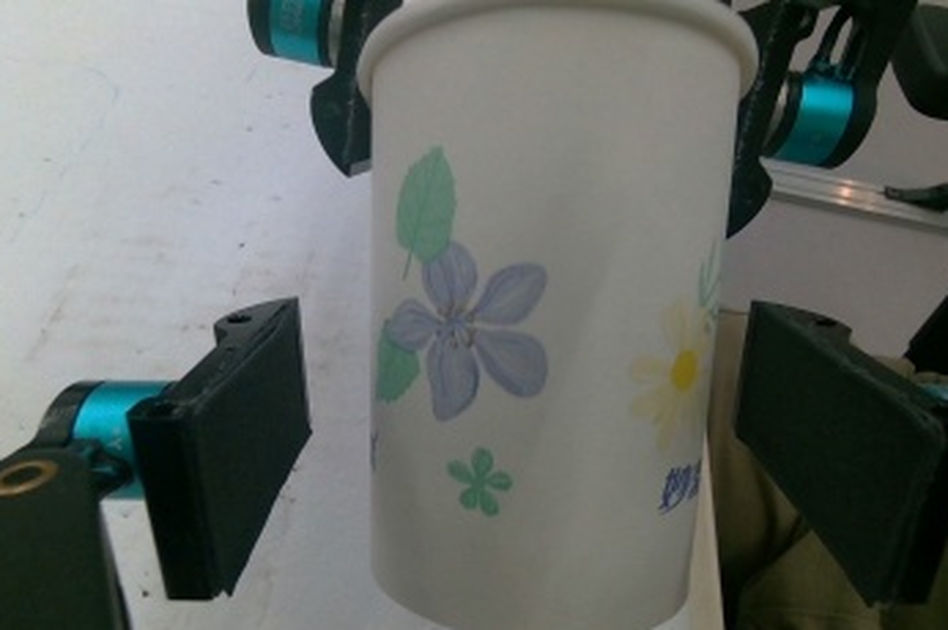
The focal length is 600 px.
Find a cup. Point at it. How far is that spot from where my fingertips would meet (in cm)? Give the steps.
Where the fingertips would meet: pixel (519, 367), depth ≈ 11.4 cm
Cup: pixel (546, 313), depth ≈ 7.8 cm
Forward = object depth − fingertip depth = 7.8 − 11.4 = -3.6 cm
Right of the fingertips ≈ 0.1 cm
Down from the fingertips ≈ -0.9 cm
Straight-line distance = √(forward² + right² + down²) = √((-3.6)² + 0.1² + (-0.9)²) = 3.7 cm
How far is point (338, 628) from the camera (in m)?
0.191
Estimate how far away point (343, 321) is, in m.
0.255
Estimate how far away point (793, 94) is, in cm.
10.1
